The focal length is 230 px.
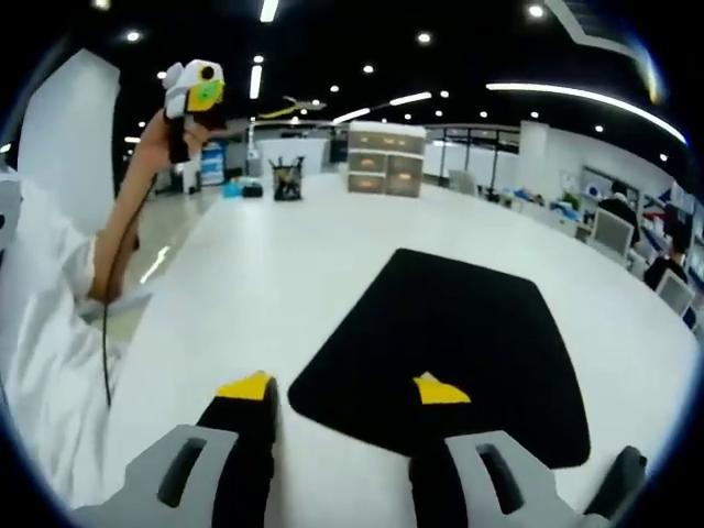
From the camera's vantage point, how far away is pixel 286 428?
97 millimetres

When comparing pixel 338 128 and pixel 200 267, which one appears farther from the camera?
pixel 338 128

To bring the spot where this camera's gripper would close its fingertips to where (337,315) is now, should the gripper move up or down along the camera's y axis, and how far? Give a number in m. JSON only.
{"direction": "up", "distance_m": 0.021}

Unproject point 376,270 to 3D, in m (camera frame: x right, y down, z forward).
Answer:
(0.033, -0.003, 0.256)

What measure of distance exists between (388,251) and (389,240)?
0.04 metres

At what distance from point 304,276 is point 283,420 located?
15.4 cm

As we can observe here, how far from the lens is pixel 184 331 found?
5.87 inches

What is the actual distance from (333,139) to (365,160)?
6707mm

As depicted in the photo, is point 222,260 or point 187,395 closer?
point 187,395

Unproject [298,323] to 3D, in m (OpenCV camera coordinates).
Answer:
(-0.037, 0.039, 0.172)

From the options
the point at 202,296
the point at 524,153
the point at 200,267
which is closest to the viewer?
the point at 202,296

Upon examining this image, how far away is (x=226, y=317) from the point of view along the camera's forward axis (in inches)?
6.74

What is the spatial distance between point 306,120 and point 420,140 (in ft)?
22.20

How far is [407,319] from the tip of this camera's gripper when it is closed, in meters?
0.07

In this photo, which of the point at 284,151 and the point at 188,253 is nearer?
the point at 188,253

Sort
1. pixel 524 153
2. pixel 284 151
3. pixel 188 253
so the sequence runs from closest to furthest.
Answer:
pixel 188 253 < pixel 284 151 < pixel 524 153

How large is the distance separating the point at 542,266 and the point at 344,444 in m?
0.40

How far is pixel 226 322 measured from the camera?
165 mm

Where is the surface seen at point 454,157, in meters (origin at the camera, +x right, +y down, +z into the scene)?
(3.065, -3.256, 5.539)

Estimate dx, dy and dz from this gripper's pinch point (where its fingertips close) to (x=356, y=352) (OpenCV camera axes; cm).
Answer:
(-0.5, -0.2, 2.0)

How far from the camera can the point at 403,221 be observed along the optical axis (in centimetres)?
44.3

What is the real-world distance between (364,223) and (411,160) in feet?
1.20

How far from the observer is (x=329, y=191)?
28.54 inches

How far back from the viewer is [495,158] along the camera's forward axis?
449.0 centimetres

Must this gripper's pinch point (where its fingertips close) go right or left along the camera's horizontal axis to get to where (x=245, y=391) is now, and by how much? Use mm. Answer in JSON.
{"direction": "left", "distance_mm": 57}

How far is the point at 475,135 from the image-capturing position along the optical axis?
15.629 ft

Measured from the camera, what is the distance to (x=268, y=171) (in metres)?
1.14
